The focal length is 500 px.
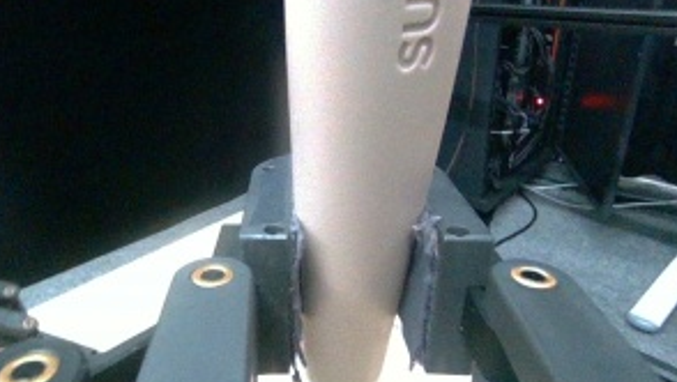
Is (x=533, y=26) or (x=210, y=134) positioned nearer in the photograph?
(x=533, y=26)

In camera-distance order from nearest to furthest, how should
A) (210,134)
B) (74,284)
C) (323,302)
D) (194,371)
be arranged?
(194,371) < (323,302) < (74,284) < (210,134)

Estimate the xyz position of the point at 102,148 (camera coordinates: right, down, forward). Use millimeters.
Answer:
(-617, -111, 1254)

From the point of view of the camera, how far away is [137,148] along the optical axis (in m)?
1.326

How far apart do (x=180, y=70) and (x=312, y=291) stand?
1361mm

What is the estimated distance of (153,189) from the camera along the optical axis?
4.640 ft

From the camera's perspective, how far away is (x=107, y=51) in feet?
3.827

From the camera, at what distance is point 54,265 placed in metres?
1.284

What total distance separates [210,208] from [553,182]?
1334 millimetres

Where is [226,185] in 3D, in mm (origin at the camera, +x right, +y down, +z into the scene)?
(-365, -19, 1605)

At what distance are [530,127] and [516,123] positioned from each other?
0.108 m

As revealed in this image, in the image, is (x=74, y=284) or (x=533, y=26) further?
(x=74, y=284)

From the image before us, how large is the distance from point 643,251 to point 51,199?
1735 millimetres

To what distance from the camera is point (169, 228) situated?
4.938ft

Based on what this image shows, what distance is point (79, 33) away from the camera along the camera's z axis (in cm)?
110.3

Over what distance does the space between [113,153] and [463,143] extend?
1.103 m

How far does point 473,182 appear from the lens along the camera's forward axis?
1752mm

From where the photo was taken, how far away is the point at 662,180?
6.623 feet

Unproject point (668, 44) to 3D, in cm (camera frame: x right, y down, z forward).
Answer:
(116.8, -52.2, 186.6)

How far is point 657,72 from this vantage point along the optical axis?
1.913 m

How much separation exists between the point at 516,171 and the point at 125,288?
5.472 ft

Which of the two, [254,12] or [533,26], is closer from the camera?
[533,26]

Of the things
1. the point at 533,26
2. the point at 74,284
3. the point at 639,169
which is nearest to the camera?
the point at 533,26
